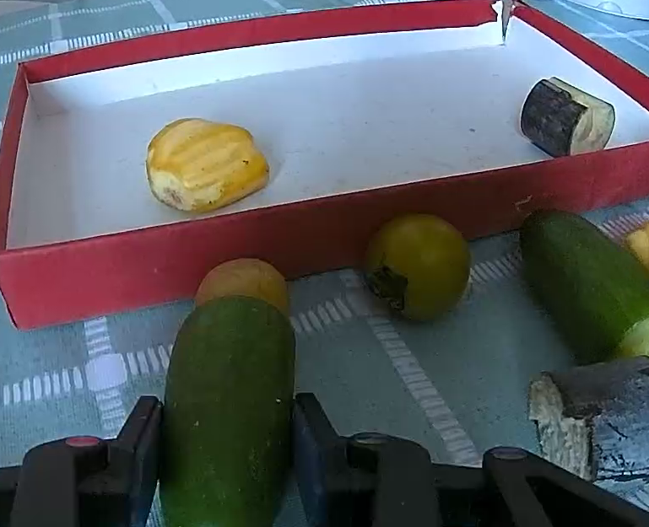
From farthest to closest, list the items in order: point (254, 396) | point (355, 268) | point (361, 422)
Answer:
point (355, 268) > point (361, 422) > point (254, 396)

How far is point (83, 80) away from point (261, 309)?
0.765ft

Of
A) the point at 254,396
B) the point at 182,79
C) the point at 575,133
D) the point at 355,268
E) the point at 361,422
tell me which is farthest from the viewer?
the point at 182,79

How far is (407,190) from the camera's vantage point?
0.207m

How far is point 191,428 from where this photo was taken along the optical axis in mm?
127

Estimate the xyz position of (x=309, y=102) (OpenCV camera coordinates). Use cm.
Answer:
(-0.7, -8.5, 32.7)

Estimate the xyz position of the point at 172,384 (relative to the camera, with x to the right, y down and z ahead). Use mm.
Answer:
(-34, 28, 140)

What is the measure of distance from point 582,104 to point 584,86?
90 millimetres

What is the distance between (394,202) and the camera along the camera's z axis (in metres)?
0.208

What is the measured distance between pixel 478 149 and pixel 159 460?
0.224 metres

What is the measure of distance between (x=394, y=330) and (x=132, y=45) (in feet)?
0.753

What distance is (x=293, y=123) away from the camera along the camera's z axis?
30.9 centimetres

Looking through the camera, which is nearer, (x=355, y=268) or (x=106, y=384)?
(x=106, y=384)

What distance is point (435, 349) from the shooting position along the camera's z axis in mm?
198

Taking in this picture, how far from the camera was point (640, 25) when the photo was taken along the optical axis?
50.9cm

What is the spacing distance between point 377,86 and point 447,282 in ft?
0.603

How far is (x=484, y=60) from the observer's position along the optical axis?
38.0 centimetres

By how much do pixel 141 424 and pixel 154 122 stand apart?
0.223 metres

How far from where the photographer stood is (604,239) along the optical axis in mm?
201

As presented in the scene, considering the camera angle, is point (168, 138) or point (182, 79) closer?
point (168, 138)

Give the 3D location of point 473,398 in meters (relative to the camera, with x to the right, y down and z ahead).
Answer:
(0.045, 0.040, 0.183)

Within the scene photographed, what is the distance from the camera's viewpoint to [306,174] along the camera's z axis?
10.72 inches

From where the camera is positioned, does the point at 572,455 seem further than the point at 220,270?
No
